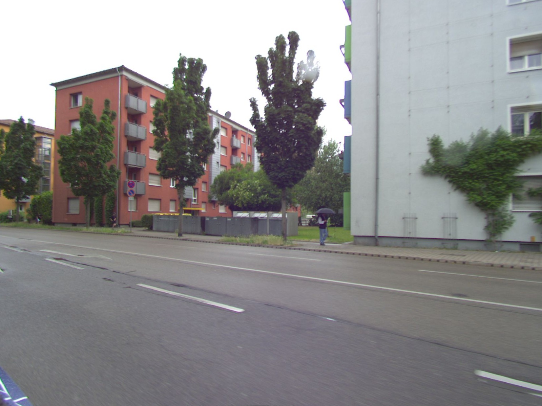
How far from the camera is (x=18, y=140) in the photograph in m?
36.2

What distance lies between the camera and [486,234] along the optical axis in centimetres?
1416

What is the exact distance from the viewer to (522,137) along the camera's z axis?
13.8 meters

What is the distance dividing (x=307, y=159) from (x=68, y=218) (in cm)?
3041

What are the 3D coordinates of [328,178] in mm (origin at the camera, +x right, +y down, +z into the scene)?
(7292, -3061, 43114)

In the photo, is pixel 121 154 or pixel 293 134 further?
pixel 121 154

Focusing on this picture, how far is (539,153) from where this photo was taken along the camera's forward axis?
13549 mm

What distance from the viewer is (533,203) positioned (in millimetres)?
13781

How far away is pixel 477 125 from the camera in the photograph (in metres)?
14.4

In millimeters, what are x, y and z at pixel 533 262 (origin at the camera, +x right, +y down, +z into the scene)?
(8280, 1840, 10949)

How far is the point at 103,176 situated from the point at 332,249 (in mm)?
21962

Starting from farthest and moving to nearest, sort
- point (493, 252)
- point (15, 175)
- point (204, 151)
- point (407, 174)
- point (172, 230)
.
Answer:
1. point (15, 175)
2. point (172, 230)
3. point (204, 151)
4. point (407, 174)
5. point (493, 252)

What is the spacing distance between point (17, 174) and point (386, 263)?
39207 mm

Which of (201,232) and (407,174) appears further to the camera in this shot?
(201,232)

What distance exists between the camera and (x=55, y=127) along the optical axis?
36527mm

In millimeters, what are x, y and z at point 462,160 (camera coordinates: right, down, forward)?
(8054, -1743, 14492)

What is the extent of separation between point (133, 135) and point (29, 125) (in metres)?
14.7

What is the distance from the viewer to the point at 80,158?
26.5m

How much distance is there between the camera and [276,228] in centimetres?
2331

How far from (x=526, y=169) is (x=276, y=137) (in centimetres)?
1016

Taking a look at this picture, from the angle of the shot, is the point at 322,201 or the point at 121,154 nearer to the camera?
the point at 121,154

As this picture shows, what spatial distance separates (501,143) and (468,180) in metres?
1.81

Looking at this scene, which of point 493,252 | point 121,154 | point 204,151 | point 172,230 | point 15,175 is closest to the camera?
point 493,252
